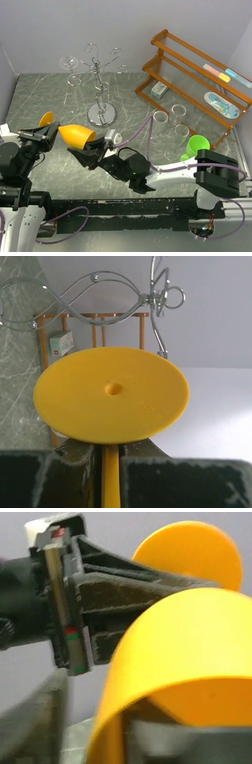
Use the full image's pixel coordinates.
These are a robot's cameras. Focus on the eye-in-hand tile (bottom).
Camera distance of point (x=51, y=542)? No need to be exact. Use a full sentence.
In this image, the depth of point (x=51, y=542) is roughly 20 cm.

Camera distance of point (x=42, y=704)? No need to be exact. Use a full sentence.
In this image, the depth of point (x=42, y=704) is roughly 10 cm.

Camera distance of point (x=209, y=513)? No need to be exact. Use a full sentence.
In this image, the depth of point (x=209, y=513) is roughly 62 cm.

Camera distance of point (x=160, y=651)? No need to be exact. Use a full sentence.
In this image, the depth of point (x=160, y=651) is roughly 11 cm.

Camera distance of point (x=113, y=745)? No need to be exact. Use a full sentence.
In this image, the depth of point (x=113, y=745) is roughly 11 cm.

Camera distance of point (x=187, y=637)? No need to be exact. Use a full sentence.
In this image, the depth of point (x=187, y=637) is roughly 11 cm.

